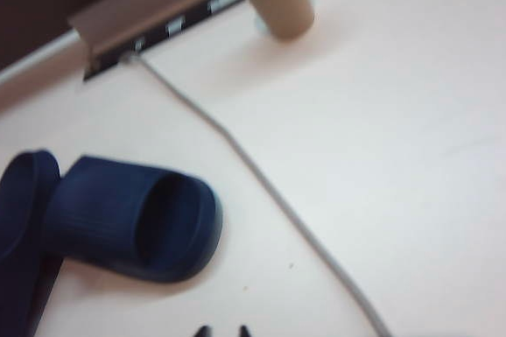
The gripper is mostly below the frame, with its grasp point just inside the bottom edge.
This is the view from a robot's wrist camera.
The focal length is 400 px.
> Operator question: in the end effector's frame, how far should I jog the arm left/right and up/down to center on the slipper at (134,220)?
10.2 cm left, 12.2 cm down.
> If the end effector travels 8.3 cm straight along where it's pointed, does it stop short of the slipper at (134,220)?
Yes.
